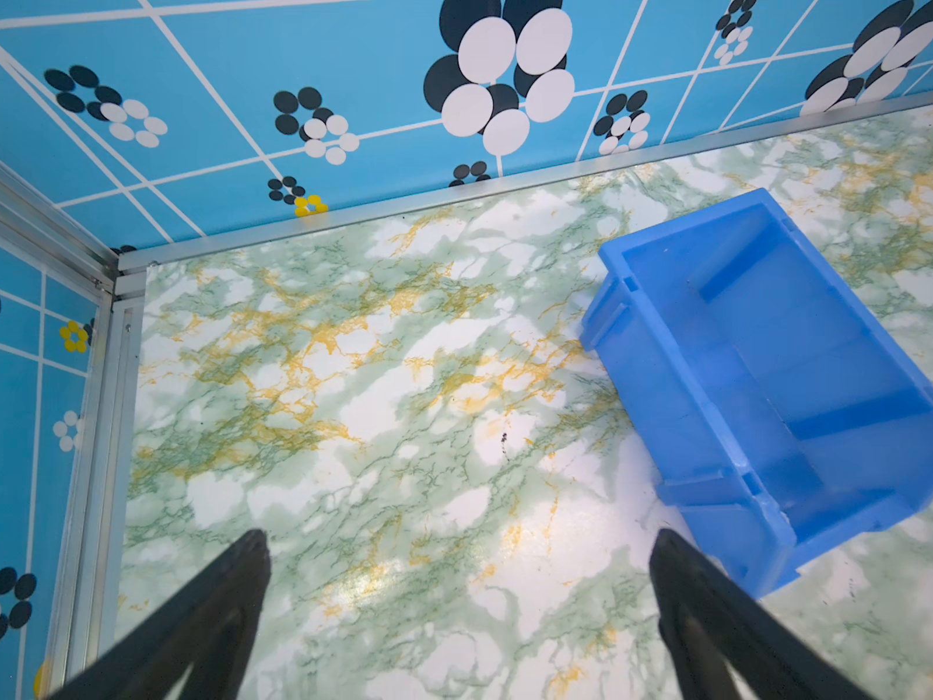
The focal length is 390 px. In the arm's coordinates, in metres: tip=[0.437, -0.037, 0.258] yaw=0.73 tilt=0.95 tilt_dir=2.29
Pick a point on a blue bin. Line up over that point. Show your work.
Blue bin: at (803, 438)
Spot straight below the gripper: (443, 549)
Gap right in the image ≈ 0.314 m
Gap up in the image ≈ 0.077 m
Image right, in the arm's axes = (cos(yaw), sin(yaw)) = (cos(0.73), sin(0.73)) = (0.745, 0.667)
Image up, in the arm's axes = (-sin(yaw), cos(yaw)) = (-0.667, 0.745)
Move = gap right × image right + gap up × image up = 0.314 × (0.745, 0.667) + 0.077 × (-0.667, 0.745) = (0.183, 0.267) m
Target = tip + move = (0.437, -0.037) + (0.183, 0.267) = (0.620, 0.230) m
Distance to move = √(0.183² + 0.267²) = 0.324 m
Lined up before moving (within 0.02 m)? 0.324 ≥ 0.02, so no
